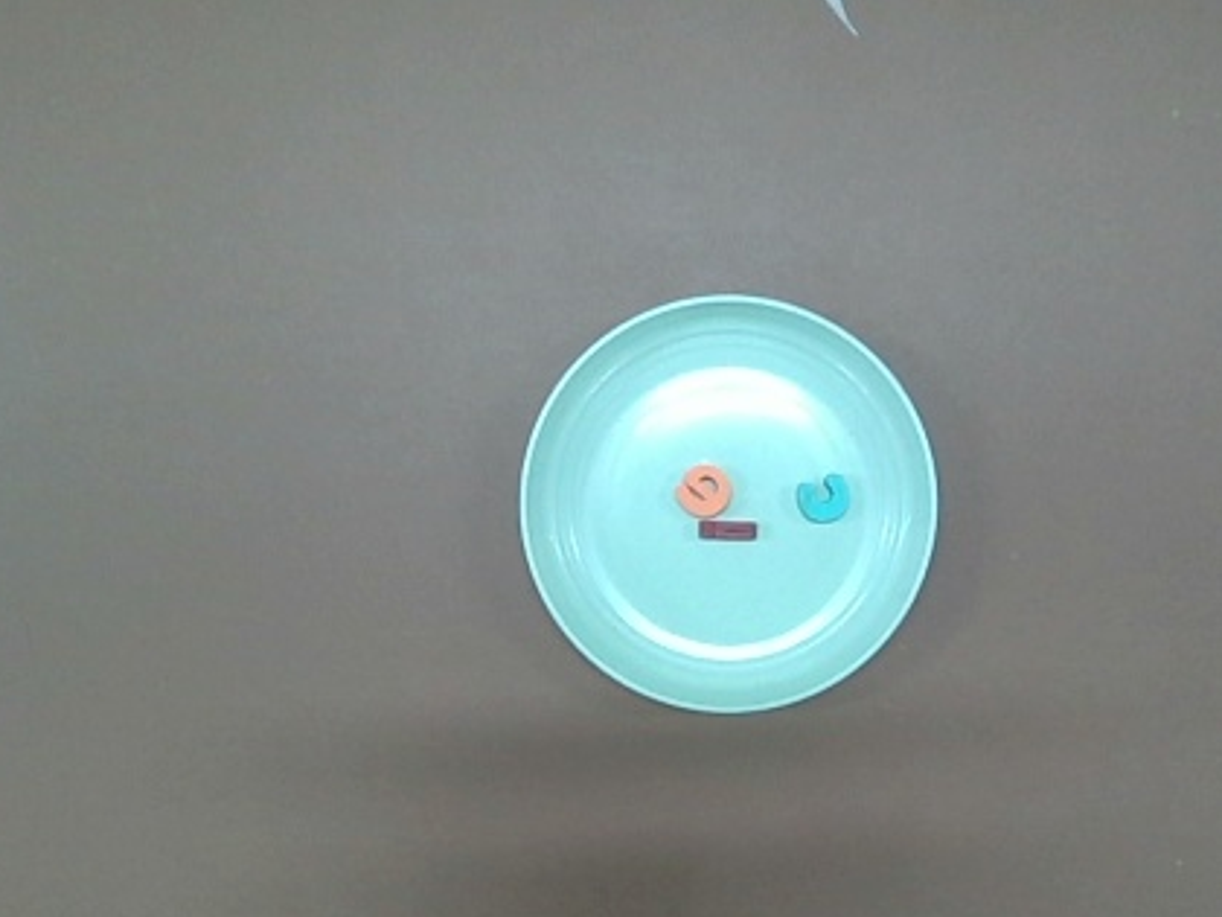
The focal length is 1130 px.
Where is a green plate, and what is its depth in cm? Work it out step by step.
Location: (752, 391)
Edge pixels: (522, 503), (935, 503)
Size in pixels = 935 - 522 = 413 px
True size ≈ 19.6 cm
Distance = focal length × true size / size in pixels = 1130 × 19.6 / 413 = 53.6 cm
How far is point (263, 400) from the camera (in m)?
0.549
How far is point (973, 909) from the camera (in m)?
0.589
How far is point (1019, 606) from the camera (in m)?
0.569
